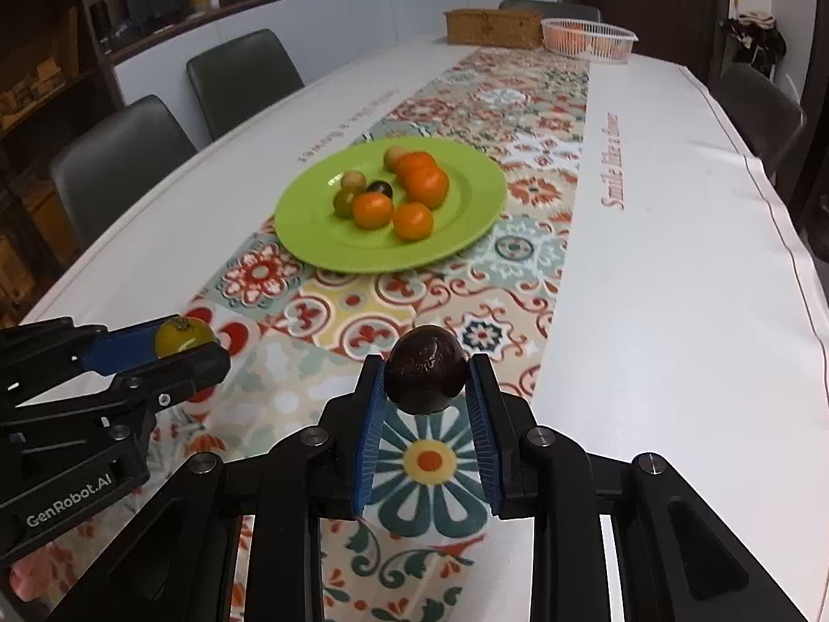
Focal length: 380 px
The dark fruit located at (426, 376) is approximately 2.9 cm in width.
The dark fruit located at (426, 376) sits 10.9 cm from the camera.
